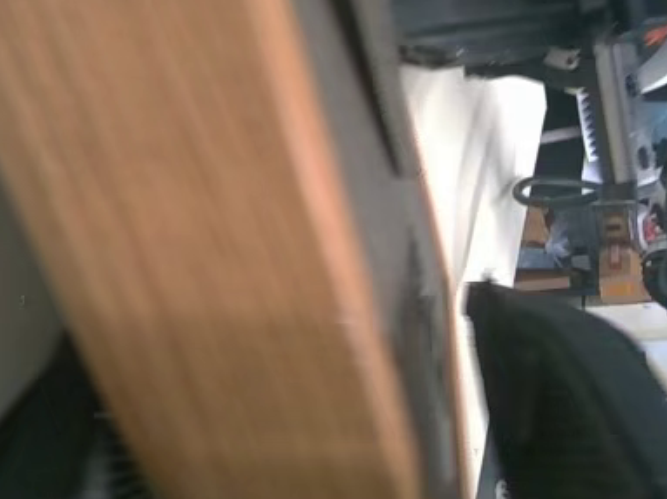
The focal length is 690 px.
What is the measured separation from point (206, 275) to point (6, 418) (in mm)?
29

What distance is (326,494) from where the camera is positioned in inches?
2.44

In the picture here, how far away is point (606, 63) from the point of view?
20.7 centimetres

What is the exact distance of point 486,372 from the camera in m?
0.096

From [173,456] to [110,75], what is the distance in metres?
0.036

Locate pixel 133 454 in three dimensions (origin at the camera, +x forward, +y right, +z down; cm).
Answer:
(6.6, -2.0, 2.0)

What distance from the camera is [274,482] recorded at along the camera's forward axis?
0.063 meters

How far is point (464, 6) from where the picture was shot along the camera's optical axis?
0.175 m

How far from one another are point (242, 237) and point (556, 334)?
4.0 cm

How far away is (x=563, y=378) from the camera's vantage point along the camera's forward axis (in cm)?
7.3

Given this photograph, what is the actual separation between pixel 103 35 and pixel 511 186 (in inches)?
14.77

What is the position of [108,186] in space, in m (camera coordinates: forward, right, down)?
(0.056, -0.019, -0.005)

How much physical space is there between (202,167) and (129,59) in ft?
0.034

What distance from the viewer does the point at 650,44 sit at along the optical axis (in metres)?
0.199

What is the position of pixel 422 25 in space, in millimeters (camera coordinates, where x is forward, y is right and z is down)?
(173, 22, -56)

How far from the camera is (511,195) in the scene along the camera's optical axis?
16.16 inches

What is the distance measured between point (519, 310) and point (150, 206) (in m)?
0.050

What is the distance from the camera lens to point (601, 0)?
0.185 metres
